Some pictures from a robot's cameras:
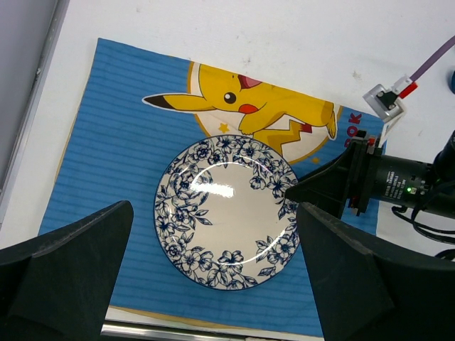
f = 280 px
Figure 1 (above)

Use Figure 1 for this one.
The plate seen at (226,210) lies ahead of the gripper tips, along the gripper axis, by 5.3 inches.
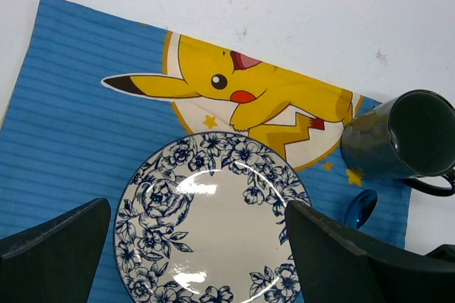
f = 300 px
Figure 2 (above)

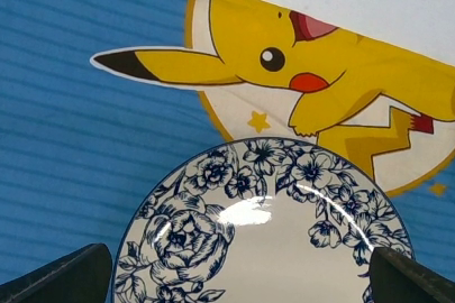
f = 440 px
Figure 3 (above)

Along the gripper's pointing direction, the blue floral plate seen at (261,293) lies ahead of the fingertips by 2.7 inches.
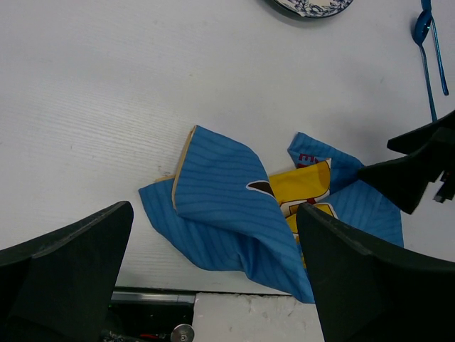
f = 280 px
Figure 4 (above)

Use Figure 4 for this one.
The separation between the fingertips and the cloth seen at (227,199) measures 5.9 inches.
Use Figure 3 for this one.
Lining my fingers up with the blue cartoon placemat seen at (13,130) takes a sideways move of 6.2 inches to the left.
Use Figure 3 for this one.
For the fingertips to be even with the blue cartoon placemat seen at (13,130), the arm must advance 5.6 inches.
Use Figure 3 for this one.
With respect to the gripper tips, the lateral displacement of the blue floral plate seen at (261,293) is 0.4 inches to the right.
